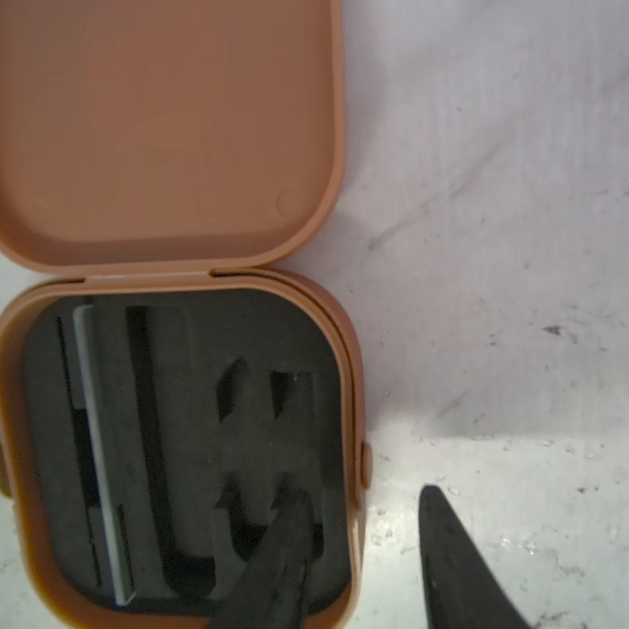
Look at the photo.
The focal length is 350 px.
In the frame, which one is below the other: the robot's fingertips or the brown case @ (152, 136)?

the robot's fingertips

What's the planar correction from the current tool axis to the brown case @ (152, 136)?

left by 6.0 cm, up by 8.4 cm

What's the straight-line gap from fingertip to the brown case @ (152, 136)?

about 11.3 cm

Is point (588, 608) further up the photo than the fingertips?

no

